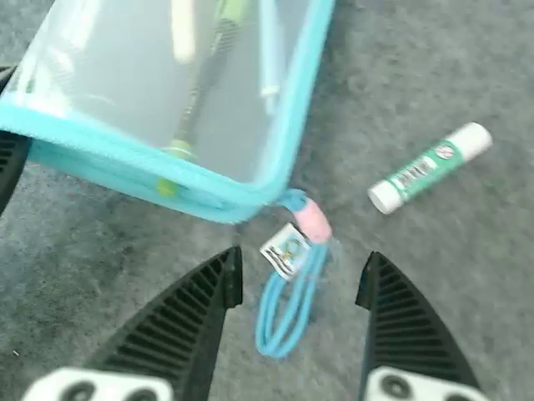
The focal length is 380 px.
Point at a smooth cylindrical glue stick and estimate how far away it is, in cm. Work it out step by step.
Pixel: (471, 139)
Endpoints: (373, 204), (486, 130)
Size in pixels = √((486 − 373)² + (204 − 130)²) = 135 px
Real size ≈ 8.7 cm
Distance from the camera = focal length × real size / size in pixels = 380 × 8.7 / 135 = 24.5 cm
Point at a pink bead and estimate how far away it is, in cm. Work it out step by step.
Pixel: (312, 221)
Endpoints: (301, 230), (324, 215)
Size in pixels = √((324 − 301)² + (230 − 215)²) = 27 px
Real size ≈ 1.6 cm
Distance from the camera = focal length × real size / size in pixels = 380 × 1.6 / 27 = 22.5 cm
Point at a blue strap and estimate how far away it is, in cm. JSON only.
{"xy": [277, 342], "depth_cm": 25.7}
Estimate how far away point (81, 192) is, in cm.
24.4
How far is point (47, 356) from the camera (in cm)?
25.1
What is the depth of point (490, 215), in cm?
26.5
